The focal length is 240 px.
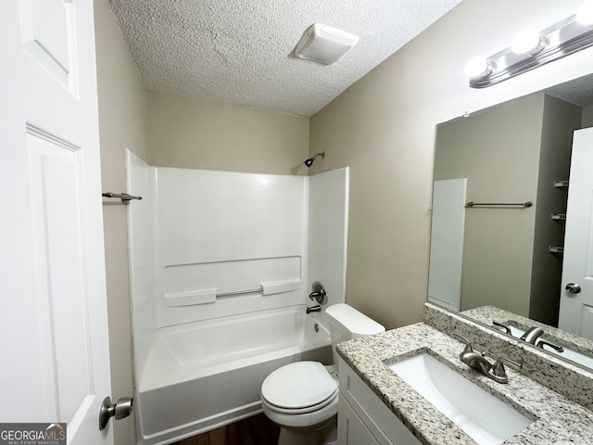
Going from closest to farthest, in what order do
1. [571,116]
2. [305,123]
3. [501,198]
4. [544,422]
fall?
[544,422]
[571,116]
[501,198]
[305,123]

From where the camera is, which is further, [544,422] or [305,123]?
[305,123]

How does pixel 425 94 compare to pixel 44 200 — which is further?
pixel 425 94

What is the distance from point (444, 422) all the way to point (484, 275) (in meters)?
0.67

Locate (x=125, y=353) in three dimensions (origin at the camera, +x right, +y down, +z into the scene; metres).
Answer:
(-0.92, 0.70, 1.27)

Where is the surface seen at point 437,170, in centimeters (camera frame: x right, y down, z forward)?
(72, -27, 121)

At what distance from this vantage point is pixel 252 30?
1.24 meters

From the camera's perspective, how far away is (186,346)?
210cm

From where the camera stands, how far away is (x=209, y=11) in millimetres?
1126

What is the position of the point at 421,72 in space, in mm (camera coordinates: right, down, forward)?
(666, -800, 1265)

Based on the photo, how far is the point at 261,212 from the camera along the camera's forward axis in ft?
7.70

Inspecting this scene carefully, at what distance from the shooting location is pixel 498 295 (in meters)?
1.02

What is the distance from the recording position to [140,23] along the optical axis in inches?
47.2

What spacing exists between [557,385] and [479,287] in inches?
15.1

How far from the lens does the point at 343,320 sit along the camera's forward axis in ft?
4.94

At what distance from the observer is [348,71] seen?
1.61 m

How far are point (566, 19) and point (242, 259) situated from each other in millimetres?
2307

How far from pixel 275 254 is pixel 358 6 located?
1.94 meters

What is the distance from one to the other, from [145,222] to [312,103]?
1.70m

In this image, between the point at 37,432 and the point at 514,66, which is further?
the point at 514,66

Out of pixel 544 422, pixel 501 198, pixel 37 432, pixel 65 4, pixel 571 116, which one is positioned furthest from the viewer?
pixel 501 198

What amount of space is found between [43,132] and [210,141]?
186 cm

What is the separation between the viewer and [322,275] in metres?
2.23
